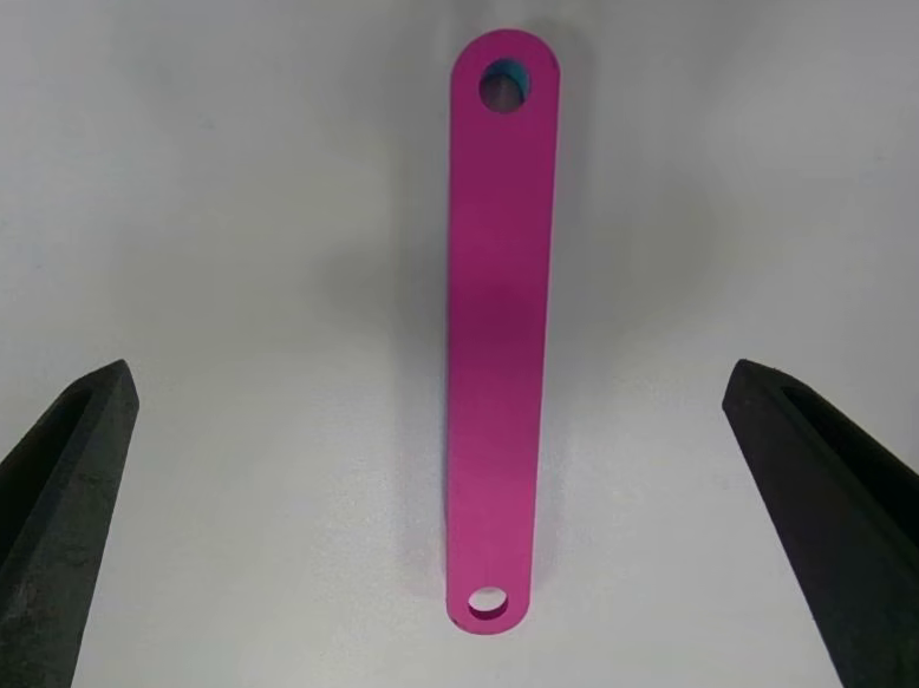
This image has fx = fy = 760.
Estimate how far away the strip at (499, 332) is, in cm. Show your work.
Real size ≈ 2.0 cm
Opposite edges: (448, 330), (546, 334)
Size in the image = √((546 - 448)² + (334 - 330)²) = 98 px
Depth = focal length × real size / size in the image = 760 × 2.0 / 98 = 15.5 cm
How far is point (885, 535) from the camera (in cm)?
8.3
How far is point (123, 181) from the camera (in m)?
0.153
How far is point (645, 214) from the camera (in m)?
0.158
